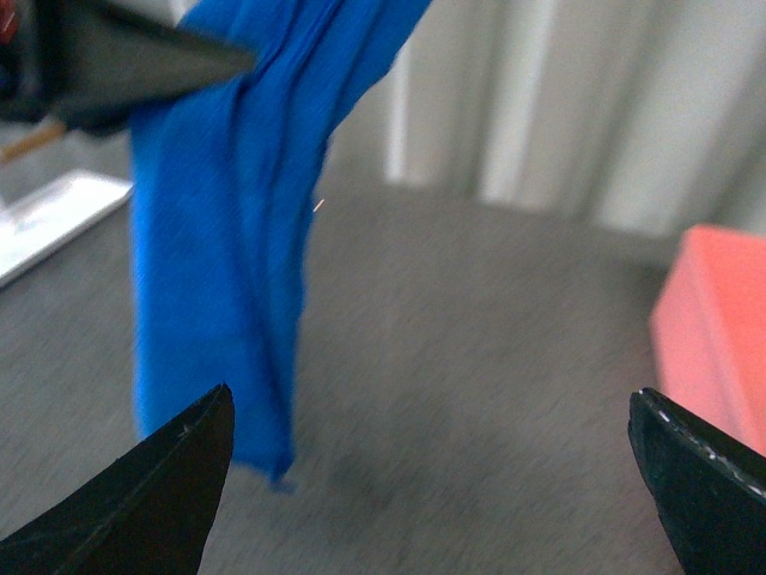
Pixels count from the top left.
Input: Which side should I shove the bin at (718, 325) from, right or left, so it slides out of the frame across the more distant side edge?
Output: right
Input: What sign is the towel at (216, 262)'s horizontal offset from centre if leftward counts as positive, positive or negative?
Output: positive
